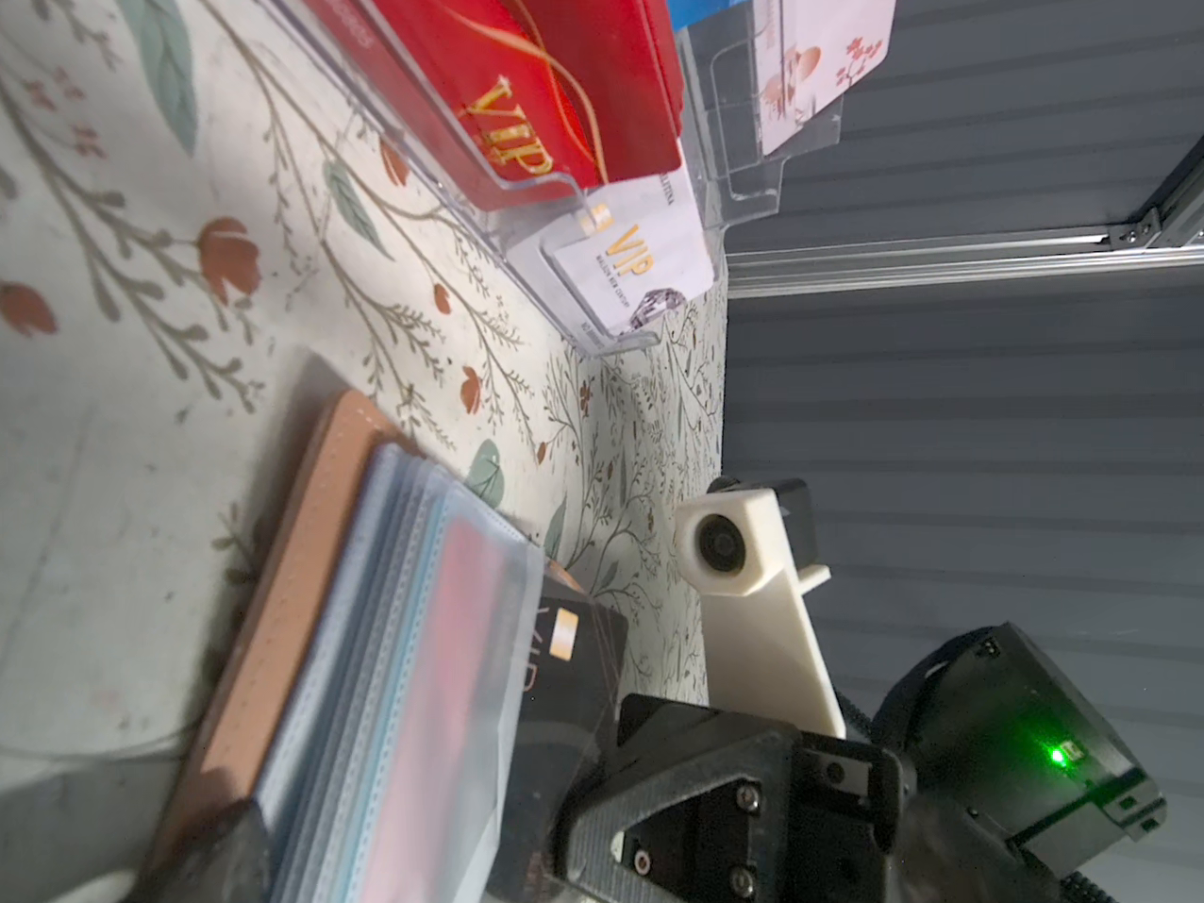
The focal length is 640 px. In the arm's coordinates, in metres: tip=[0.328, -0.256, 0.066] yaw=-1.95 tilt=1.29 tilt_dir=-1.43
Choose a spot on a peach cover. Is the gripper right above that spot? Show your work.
Peach cover: at (300, 610)
Spot straight below the gripper: (346, 800)
Gap right in the image: about -0.003 m
Gap up in the image: about 0.029 m
Image right, in the arm's axes = (cos(yaw), sin(yaw)) = (cos(-1.95), sin(-1.95)) = (-0.370, -0.929)
Image up, in the arm's axes = (-sin(yaw), cos(yaw)) = (0.929, -0.370)
Move = gap right * image right + gap up * image up = -0.003 * (-0.370, -0.929) + 0.029 * (0.929, -0.370) = (0.028, -0.008) m
Goal = tip + move = (0.328, -0.256) + (0.028, -0.008) = (0.356, -0.264) m
Length of the move = sqrt(0.028^2 + (-0.008)^2) = 0.029 m
Lined up (within 0.02 m)? 0.029 >= 0.02, so no
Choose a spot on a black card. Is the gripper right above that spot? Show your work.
Black card: at (574, 669)
Spot straight below the gripper: (346, 800)
Gap right in the image: about 0.073 m
Gap up in the image: about 0.003 m
Image right, in the arm's axes = (cos(yaw), sin(yaw)) = (cos(-1.95), sin(-1.95)) = (-0.370, -0.929)
Image up, in the arm's axes = (-sin(yaw), cos(yaw)) = (0.929, -0.370)
Move = gap right * image right + gap up * image up = 0.073 * (-0.370, -0.929) + 0.003 * (0.929, -0.370) = (-0.024, -0.069) m
Goal = tip + move = (0.328, -0.256) + (-0.024, -0.069) = (0.304, -0.325) m
Length of the move = sqrt((-0.024)^2 + (-0.069)^2) = 0.073 m
Lined up (within 0.02 m)? 0.073 >= 0.02, so no
